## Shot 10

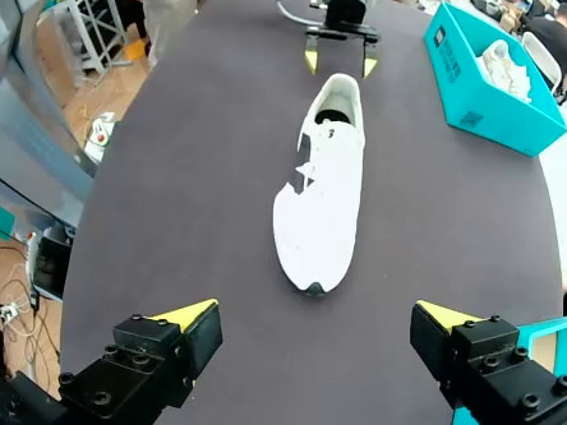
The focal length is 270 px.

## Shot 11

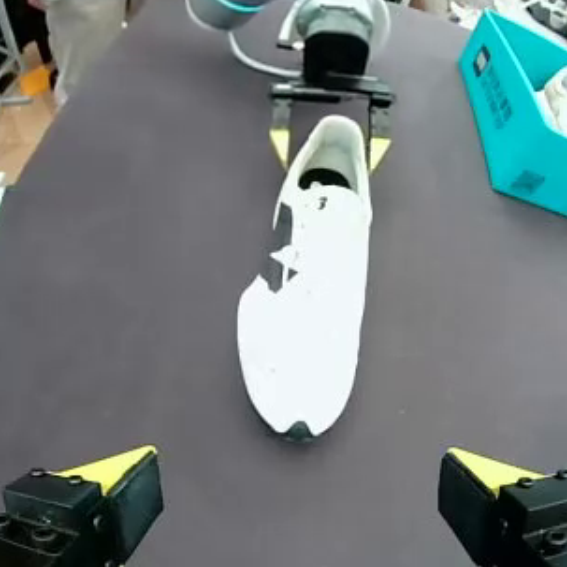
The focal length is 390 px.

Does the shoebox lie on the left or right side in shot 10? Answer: right
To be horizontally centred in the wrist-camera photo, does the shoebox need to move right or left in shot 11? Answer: left
